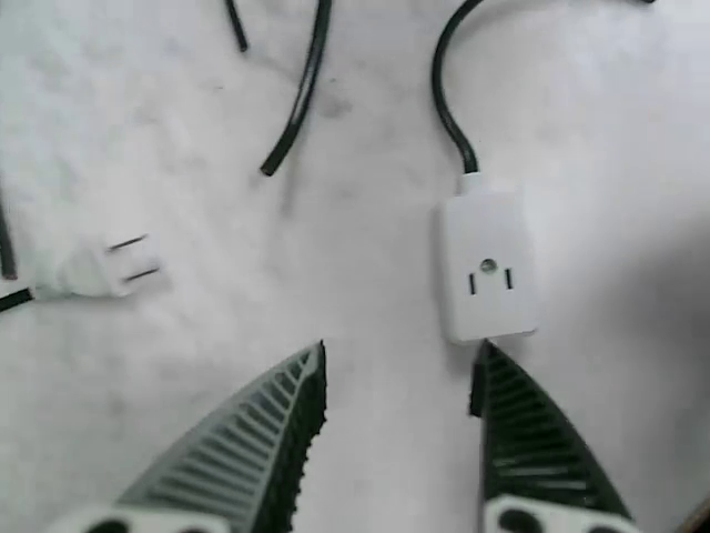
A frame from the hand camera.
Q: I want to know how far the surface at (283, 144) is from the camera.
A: 17.1cm
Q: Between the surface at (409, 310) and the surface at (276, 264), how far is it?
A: 5.0cm
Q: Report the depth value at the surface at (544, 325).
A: 17.8cm
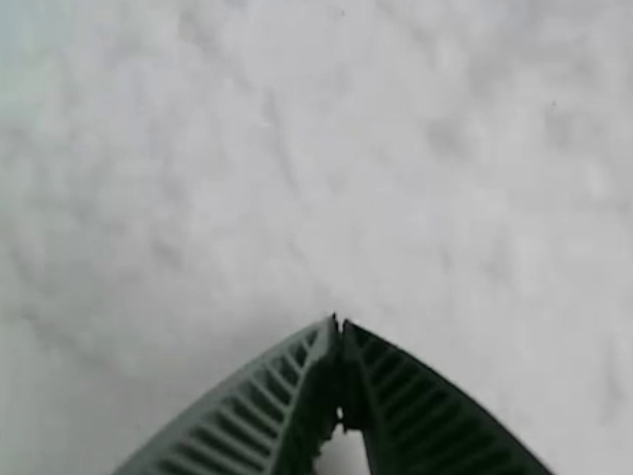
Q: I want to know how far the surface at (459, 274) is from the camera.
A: 12.8cm
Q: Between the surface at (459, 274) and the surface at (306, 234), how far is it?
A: 3.2cm
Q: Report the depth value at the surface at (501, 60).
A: 13.0cm
